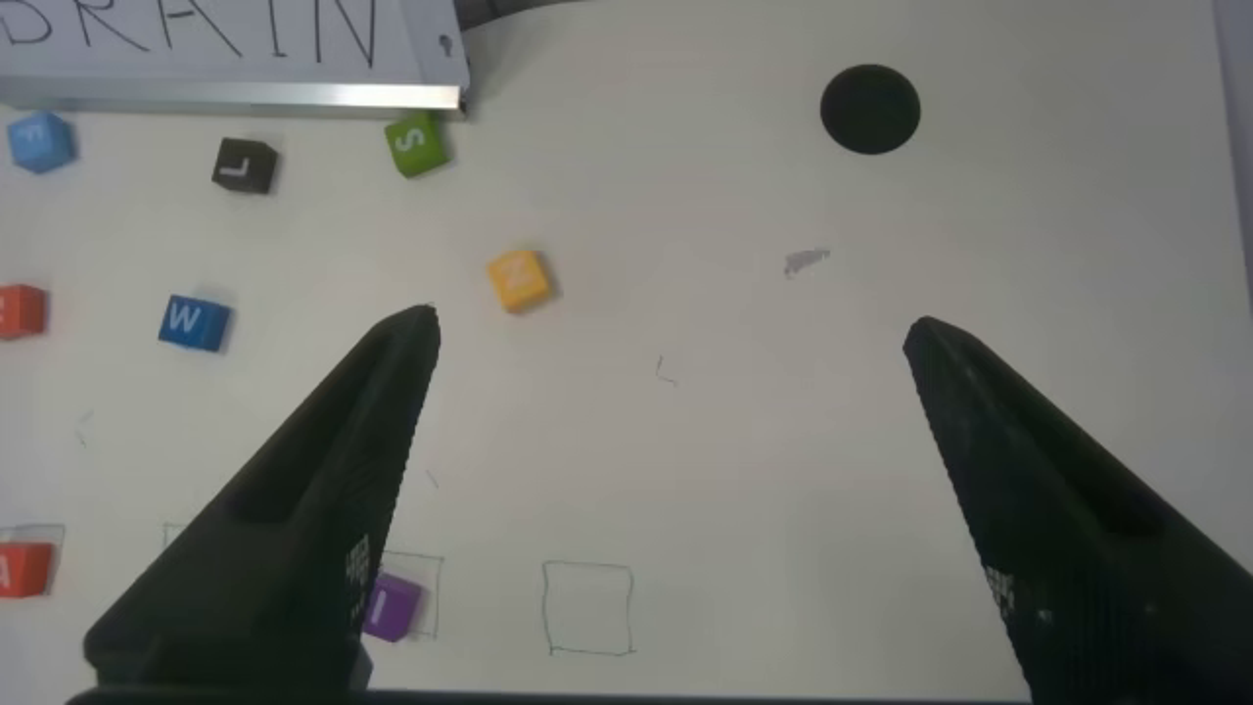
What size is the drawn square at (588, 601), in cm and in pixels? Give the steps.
Real size ≈ 4.8 cm
Edges: (588, 563), (588, 653)
Size in the image = 653 - 563 = 90 px
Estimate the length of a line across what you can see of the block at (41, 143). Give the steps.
Real size ≈ 3.5 cm
Edges: (31, 116), (51, 168)
Size in the image = sqrt((51 - 31)^2 + (168 - 116)^2) = 56 px
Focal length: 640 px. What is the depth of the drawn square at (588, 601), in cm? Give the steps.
Depth = focal length * real size / size in the image = 640 * 4.8 / 90 = 34.1 cm
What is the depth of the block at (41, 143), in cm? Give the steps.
Depth = focal length * real size / size in the image = 640 * 3.5 / 56 = 40.0 cm
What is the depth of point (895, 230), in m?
0.371
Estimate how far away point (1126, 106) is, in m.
0.371
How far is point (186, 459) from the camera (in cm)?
38.4
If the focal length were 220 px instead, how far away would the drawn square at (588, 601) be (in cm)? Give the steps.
Depth = focal length * real size / size in the image = 220 * 4.8 / 90 = 11.7 cm
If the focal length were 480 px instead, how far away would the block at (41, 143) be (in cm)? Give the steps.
Depth = focal length * real size / size in the image = 480 * 3.5 / 56 = 30.0 cm
